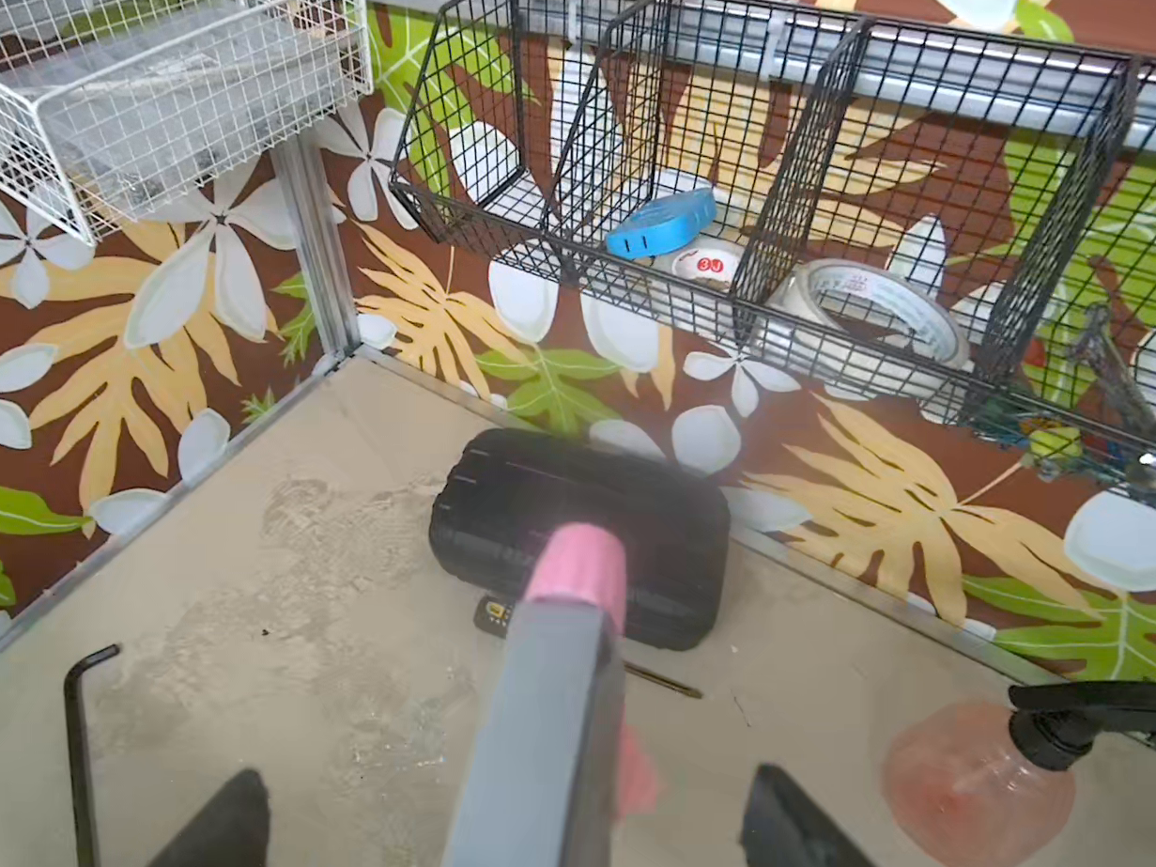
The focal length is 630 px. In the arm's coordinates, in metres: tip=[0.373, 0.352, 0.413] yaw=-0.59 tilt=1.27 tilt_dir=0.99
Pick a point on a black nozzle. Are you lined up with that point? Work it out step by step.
Black nozzle: pixel (1107, 721)
Spot straight below the gripper: below the picture
Error right in the picture: about 0.303 m
Error up in the picture: about 0.112 m
Picture right, in the arm's axes = (cos(yaw), sin(yaw)) = (cos(-0.59), sin(-0.59)) = (0.831, -0.556)
Picture up, in the arm's axes = (-sin(yaw), cos(yaw)) = (0.556, 0.831)
Move = error right * picture right + error up * picture up = 0.303 * (0.831, -0.556) + 0.112 * (0.556, 0.831) = (0.314, -0.075) m
Target = tip + move = (0.373, 0.352) + (0.314, -0.075) = (0.687, 0.277) m
Length of the move = sqrt(0.314^2 + (-0.075)^2) = 0.323 m
Lined up (within 0.02 m)? 0.323 >= 0.02, so no
